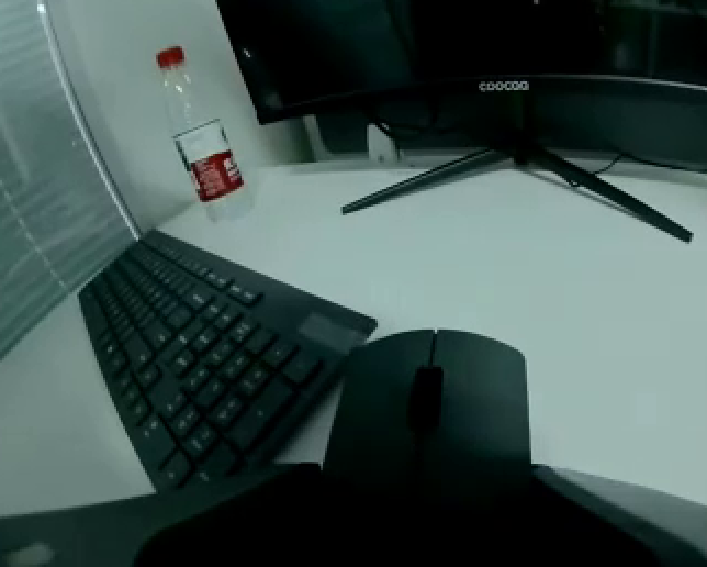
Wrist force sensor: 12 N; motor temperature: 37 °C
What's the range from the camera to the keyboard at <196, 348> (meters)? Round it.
0.21
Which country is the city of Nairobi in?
Kenya
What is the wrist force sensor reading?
The wrist force sensor reads 12 N.
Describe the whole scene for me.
This is a white desk with a black monitor on a two-legged stand at the back and a dark keyboard on the left. A clear bottle with a red cap and a red and white label stands behind the keyboard. Window blinds are visible along the left edge.
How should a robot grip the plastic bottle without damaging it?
Grip it gently around the middle, since thin plastic can crumple if squeezed too hard.
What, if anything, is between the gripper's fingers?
A dark computer mouse is between the gripper's fingers.
